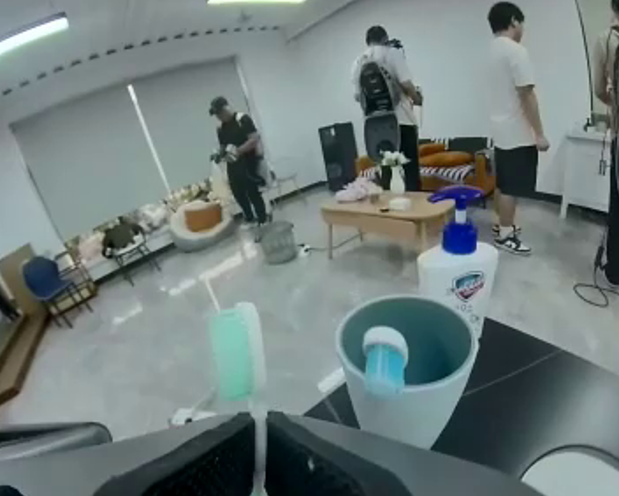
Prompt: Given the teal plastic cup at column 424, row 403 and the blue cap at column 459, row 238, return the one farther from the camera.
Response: That's the blue cap.

